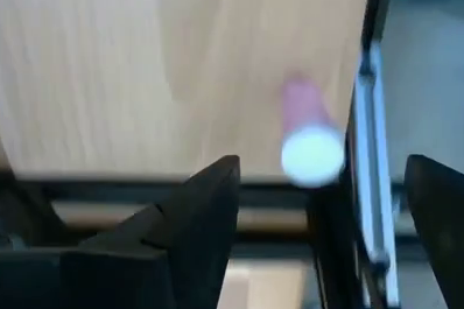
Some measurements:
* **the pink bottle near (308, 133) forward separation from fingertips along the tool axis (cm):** 4.4
